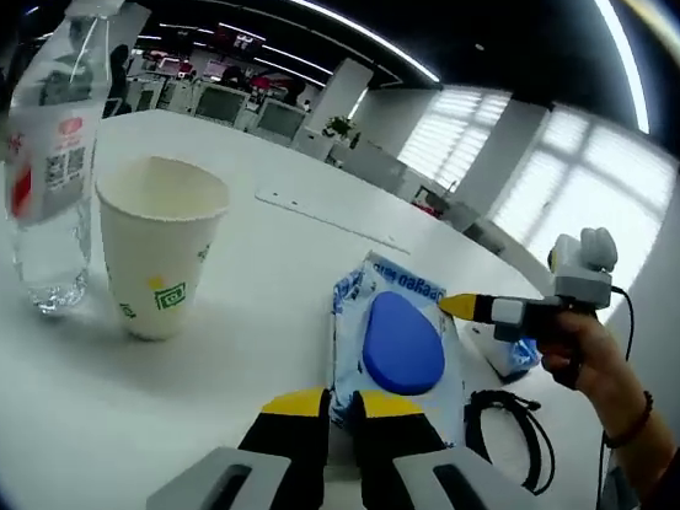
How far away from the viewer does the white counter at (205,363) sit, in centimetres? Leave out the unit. 12.5
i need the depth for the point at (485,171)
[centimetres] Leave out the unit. 270.9
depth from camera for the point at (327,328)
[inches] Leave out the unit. 8.0
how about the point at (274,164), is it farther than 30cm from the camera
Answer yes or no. yes
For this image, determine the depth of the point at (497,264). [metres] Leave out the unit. 1.083
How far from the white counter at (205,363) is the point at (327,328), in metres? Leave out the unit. 0.102
